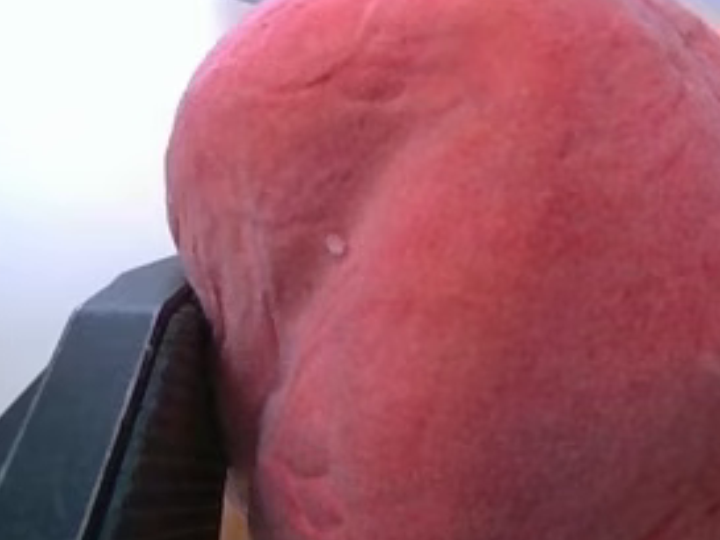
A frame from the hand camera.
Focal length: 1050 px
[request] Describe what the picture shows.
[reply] A large, creased, reddish-pink object with a soft-looking surface and a small pale speck fills most of the view, with a dark gripper finger against its left side and a bright white background.
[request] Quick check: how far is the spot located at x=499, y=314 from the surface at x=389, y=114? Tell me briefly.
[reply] ~0.018 meters
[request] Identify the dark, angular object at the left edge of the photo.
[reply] It looks like a finger or jaw of the gripper.
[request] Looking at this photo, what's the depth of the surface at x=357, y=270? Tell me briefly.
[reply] 0.078 meters from the camera.
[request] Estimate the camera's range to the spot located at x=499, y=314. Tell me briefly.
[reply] 0.073 meters from the camera.
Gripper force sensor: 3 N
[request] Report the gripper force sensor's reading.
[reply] The gripper force sensor reads 3 N.
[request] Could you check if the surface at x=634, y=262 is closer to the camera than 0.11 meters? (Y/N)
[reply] Y.
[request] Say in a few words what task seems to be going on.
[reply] Gripping a soft reddish object
